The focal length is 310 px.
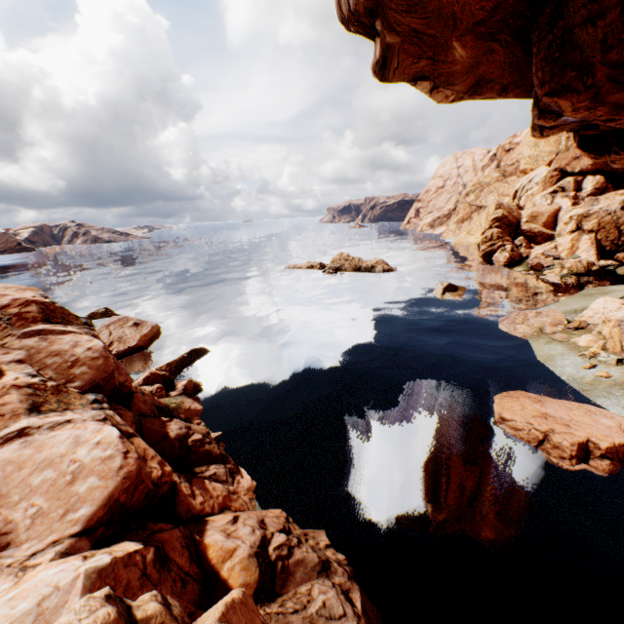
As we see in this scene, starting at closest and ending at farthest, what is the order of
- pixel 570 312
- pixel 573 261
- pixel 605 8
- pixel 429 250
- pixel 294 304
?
pixel 605 8, pixel 570 312, pixel 294 304, pixel 573 261, pixel 429 250

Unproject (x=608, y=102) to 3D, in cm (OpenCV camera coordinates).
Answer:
(1358, -957, 1427)

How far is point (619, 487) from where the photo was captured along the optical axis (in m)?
9.53

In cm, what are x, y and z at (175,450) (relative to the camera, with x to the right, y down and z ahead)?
(-428, 434, 975)

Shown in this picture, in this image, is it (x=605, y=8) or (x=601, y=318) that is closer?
(x=605, y=8)

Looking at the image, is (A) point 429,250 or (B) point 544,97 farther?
(A) point 429,250

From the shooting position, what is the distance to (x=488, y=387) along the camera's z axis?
15.0 metres

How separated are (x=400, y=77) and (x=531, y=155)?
59.7m

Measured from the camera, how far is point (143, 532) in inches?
218

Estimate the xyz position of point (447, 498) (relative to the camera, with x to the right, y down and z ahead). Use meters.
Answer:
(4.09, 5.66, 9.46)

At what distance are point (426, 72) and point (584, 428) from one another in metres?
22.7

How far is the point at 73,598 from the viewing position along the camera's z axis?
385 centimetres

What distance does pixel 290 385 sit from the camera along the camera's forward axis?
16078mm

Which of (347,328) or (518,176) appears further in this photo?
(518,176)

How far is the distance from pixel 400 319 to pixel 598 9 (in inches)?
715

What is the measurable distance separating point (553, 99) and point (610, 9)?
3.58 metres

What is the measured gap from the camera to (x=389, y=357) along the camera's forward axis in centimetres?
1853

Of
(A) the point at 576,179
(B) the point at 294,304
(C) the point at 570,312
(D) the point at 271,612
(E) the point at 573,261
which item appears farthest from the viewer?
(A) the point at 576,179

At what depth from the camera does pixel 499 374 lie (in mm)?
16016

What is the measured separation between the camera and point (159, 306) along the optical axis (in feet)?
106

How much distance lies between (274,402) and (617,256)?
41.0 meters

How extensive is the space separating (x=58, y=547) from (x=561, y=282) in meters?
41.6

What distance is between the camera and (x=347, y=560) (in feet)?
25.8
